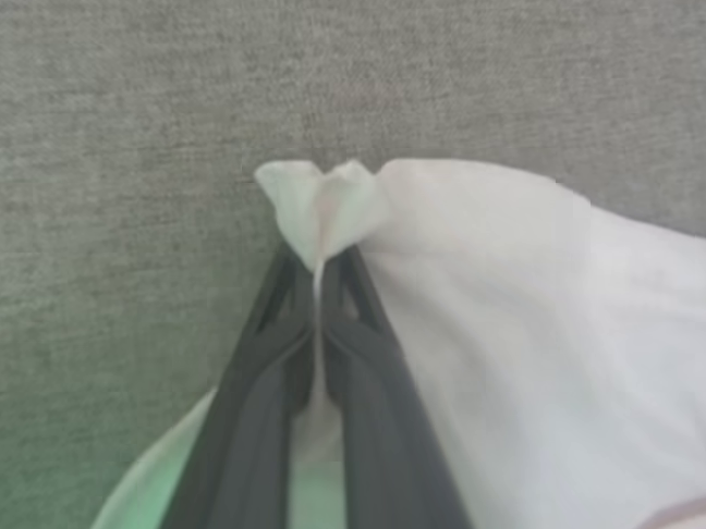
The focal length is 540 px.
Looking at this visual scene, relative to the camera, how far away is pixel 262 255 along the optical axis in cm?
11.1

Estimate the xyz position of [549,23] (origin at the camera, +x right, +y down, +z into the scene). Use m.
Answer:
(0.049, -0.060, 0.127)

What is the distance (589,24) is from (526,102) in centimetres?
2.9

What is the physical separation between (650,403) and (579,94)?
0.073 m

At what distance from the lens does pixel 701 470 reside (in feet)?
0.397

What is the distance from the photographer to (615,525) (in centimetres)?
11.9

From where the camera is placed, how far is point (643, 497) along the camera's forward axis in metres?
0.120

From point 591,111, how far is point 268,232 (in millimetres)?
84

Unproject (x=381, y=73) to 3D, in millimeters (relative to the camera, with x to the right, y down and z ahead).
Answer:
(6, -43, 117)

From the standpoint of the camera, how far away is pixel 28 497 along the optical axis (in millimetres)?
103

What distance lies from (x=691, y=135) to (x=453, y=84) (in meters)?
0.066

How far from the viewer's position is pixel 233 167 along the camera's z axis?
0.361 feet

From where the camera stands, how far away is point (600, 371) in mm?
116

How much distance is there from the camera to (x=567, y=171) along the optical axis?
0.126 metres

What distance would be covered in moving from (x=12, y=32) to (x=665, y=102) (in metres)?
0.152

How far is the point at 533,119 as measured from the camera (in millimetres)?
125

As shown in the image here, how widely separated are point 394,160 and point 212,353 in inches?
2.16

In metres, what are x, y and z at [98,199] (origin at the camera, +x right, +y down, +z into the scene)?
(-0.051, -0.013, 0.105)
